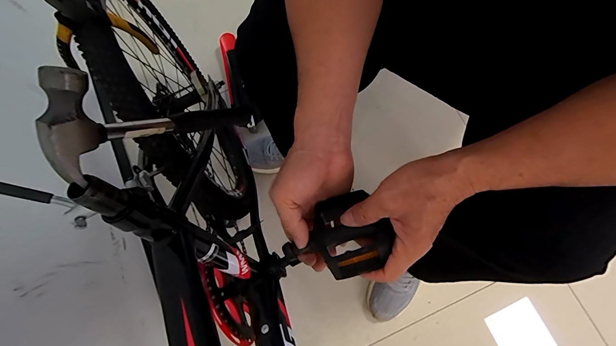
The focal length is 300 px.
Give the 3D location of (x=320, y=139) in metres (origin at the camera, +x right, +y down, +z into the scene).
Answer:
(0.012, -0.034, 0.308)

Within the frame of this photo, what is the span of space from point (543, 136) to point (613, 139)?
0.044 metres

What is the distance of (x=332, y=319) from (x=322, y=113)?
0.633 meters

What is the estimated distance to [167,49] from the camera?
0.689 m

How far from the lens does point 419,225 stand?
27.7 cm

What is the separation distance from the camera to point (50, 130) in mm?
181

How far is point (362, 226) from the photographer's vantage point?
32.3 centimetres

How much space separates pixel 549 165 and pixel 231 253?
334 millimetres

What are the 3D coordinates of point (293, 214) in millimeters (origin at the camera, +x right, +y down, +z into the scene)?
(-15, 44, 314)

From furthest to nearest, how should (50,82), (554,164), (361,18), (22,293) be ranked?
(22,293) → (361,18) → (554,164) → (50,82)

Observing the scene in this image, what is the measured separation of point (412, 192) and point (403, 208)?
18mm

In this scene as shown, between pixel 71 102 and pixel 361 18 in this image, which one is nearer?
pixel 71 102

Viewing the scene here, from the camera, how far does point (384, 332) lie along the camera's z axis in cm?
74.8

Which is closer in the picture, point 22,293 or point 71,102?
point 71,102

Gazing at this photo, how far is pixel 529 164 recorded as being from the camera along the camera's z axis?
256 millimetres

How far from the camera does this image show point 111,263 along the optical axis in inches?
24.66

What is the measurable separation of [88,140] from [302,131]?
0.182m

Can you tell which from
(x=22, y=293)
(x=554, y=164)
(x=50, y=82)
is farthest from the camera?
(x=22, y=293)

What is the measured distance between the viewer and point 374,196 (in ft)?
0.976

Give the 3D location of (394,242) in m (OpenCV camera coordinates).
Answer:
(0.087, 0.069, 0.299)

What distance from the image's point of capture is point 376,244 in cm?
30.6

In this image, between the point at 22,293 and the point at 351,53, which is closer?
the point at 351,53
